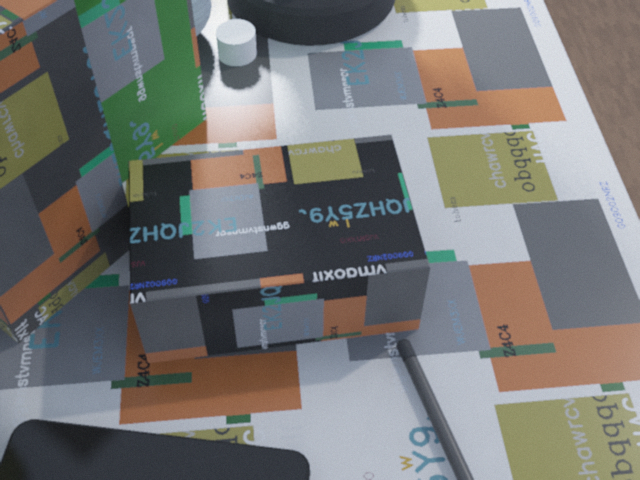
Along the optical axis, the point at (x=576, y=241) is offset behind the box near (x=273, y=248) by 0.09 meters.
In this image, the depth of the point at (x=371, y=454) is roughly 0.44 meters.
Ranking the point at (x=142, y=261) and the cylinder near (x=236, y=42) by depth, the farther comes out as the cylinder near (x=236, y=42).
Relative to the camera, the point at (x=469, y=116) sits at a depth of 0.61 meters.
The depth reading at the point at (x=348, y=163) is 0.49 meters.
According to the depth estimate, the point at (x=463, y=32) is 0.67 meters from the camera.
